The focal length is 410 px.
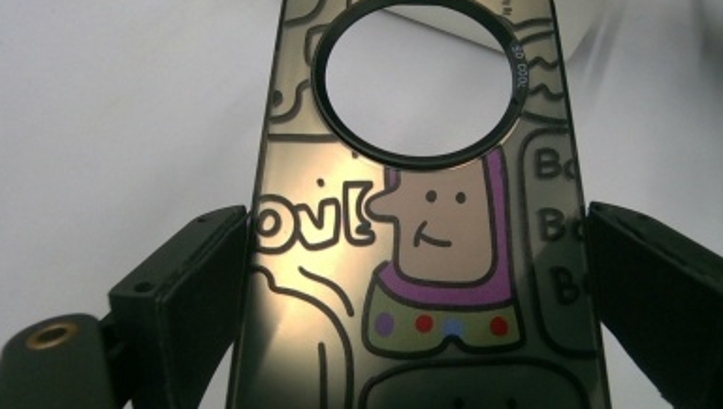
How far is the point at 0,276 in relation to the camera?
0.604 feet

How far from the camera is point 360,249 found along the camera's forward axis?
0.085m

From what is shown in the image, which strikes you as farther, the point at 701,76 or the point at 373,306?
the point at 701,76

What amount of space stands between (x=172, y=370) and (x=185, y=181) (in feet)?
0.560

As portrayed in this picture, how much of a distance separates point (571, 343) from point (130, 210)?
202mm

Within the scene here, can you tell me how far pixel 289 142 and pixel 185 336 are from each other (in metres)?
0.046

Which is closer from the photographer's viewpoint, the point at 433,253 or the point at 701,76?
the point at 433,253

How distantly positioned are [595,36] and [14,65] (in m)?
0.400

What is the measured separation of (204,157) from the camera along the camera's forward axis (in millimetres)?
225

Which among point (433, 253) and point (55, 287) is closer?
point (433, 253)

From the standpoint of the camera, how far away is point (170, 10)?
0.293 metres

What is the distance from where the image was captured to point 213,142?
231 mm

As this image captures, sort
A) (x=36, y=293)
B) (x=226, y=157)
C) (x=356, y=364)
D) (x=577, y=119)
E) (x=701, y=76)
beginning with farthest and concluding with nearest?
(x=701, y=76) → (x=577, y=119) → (x=226, y=157) → (x=36, y=293) → (x=356, y=364)

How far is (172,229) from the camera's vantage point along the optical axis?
0.659 feet

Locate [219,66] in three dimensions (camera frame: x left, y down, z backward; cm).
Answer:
(9.1, -8.9, -26.4)

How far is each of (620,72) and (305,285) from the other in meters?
0.303

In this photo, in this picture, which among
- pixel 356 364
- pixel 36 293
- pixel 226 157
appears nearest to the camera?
pixel 356 364

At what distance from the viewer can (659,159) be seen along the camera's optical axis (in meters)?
0.243

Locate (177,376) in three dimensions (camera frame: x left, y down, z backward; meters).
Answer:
(0.028, 0.026, -0.063)

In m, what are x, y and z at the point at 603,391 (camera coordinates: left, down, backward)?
(-0.046, 0.035, -0.076)

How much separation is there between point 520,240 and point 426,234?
0.064ft

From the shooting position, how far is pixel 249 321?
82 millimetres

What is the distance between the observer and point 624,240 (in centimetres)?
7.4
